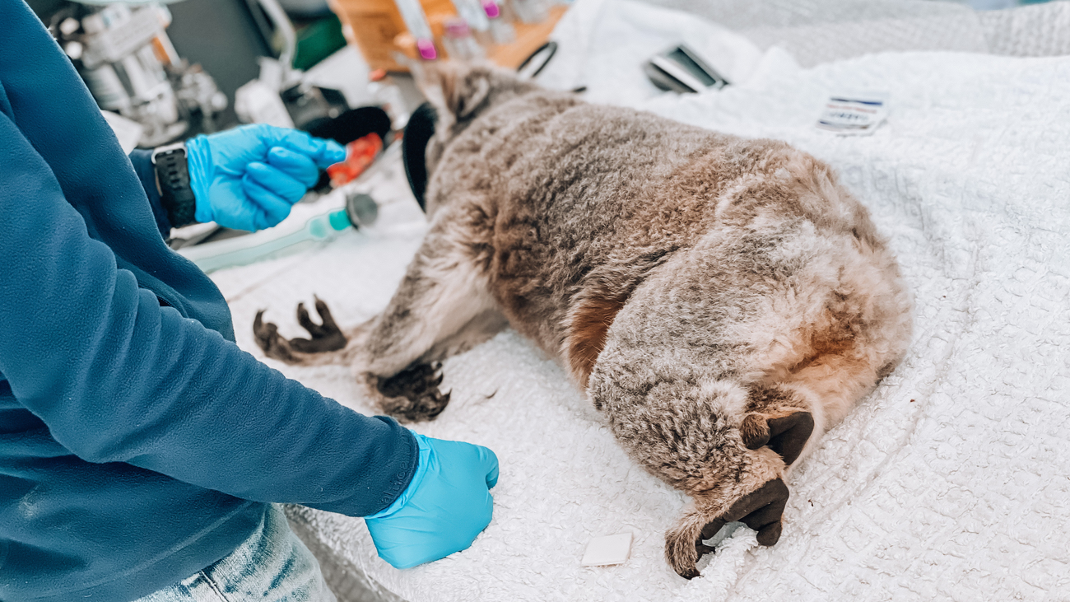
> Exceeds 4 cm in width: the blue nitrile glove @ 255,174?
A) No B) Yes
B)
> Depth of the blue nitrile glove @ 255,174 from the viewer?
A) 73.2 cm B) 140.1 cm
A)
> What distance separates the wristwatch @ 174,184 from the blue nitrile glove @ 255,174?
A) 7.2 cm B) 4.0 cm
A)
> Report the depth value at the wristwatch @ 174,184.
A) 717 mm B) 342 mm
A)
